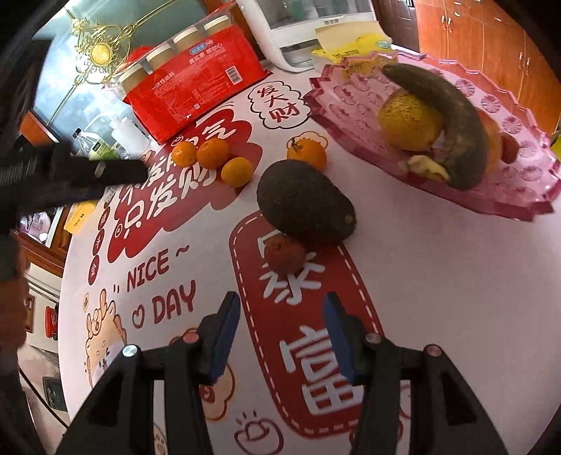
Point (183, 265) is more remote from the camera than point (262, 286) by 40 mm.
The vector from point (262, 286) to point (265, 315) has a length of 25 mm.
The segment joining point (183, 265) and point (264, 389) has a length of 151 mm.
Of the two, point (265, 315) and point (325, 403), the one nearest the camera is point (325, 403).
